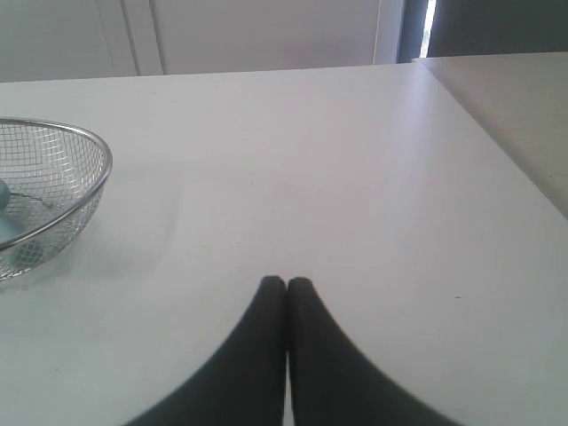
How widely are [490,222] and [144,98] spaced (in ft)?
1.561

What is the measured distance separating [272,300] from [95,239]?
32.9cm

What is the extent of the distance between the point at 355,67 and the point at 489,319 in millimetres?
485

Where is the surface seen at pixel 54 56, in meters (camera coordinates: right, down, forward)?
(-0.403, -0.244, 0.779)

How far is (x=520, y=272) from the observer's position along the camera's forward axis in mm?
339

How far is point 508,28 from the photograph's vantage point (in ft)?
2.580

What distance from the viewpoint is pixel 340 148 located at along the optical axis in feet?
1.633

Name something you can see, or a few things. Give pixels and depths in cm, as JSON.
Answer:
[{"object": "basket", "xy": [93, 190], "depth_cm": 33.4}]

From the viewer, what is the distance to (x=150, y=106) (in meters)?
0.603

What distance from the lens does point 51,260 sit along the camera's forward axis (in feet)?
1.208

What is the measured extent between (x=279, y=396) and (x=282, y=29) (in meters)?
0.753

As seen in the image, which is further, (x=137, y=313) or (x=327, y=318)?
(x=137, y=313)

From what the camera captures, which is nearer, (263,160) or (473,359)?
(473,359)

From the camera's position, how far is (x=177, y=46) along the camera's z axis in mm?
784

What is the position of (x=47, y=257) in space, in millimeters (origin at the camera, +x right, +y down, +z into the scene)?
(-184, 49, 345)

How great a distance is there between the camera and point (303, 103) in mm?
597

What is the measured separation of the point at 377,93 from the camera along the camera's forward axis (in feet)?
2.020

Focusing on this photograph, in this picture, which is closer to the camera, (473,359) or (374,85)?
(473,359)
